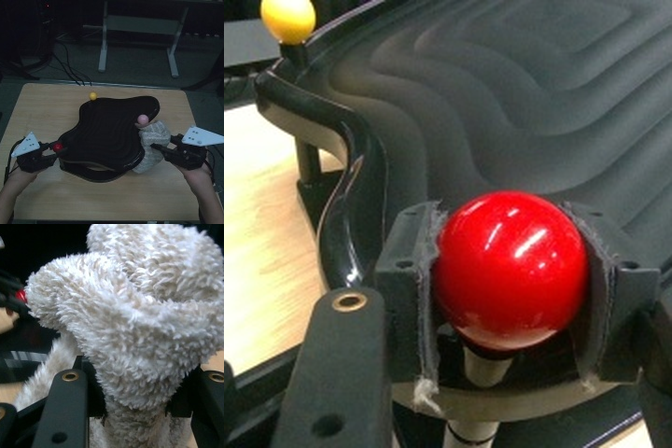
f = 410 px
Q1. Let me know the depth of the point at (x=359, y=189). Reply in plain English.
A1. Along the camera's viewing axis, the point at (x=359, y=189) is 16.1 cm out.

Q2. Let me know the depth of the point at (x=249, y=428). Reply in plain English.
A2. Along the camera's viewing axis, the point at (x=249, y=428) is 6.3 cm out.

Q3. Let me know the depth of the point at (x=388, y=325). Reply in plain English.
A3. Along the camera's viewing axis, the point at (x=388, y=325) is 7.1 cm out.

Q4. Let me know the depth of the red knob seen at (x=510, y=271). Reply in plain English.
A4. Along the camera's viewing axis, the red knob seen at (x=510, y=271) is 7.7 cm out.

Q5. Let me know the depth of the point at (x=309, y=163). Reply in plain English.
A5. Along the camera's viewing axis, the point at (x=309, y=163) is 30.2 cm out.

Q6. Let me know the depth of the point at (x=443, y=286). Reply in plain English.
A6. Along the camera's viewing axis, the point at (x=443, y=286) is 8.3 cm out.

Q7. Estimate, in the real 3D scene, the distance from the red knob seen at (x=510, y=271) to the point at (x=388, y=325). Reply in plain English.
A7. The red knob seen at (x=510, y=271) and the point at (x=388, y=325) are 2.4 cm apart.

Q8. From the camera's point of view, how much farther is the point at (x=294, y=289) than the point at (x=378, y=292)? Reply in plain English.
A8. Along the optical axis, the point at (x=294, y=289) is offset behind the point at (x=378, y=292) by 17.9 cm.

